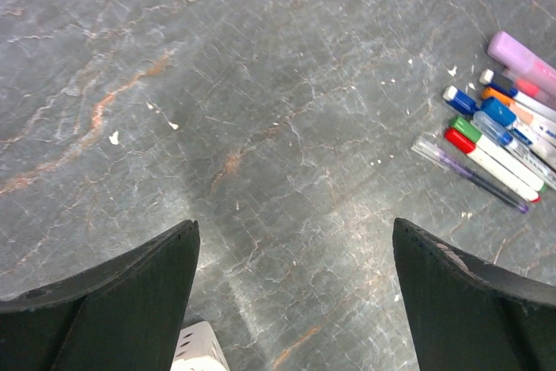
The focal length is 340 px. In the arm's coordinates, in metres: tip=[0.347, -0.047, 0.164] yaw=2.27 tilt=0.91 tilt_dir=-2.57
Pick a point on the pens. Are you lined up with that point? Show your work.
Pens: at (504, 141)
Going straight down, the gripper lands at: (267, 206)
Offset right in the picture ≈ 0.223 m
Offset up in the picture ≈ 0.058 m
Picture right, in the arm's axes = (cos(yaw), sin(yaw)) = (cos(2.27), sin(2.27)) = (-0.644, 0.765)
Picture up, in the arm's axes = (-sin(yaw), cos(yaw)) = (-0.765, -0.644)
Move = offset right · picture right + offset up · picture up = 0.223 · (-0.644, 0.765) + 0.058 · (-0.765, -0.644) = (-0.188, 0.133) m
Goal = tip + move = (0.347, -0.047) + (-0.188, 0.133) = (0.159, 0.086) m
Distance to move = √((-0.188)² + 0.133²) = 0.230 m
Lined up (within 0.02 m)? 0.230 ≥ 0.02, so no
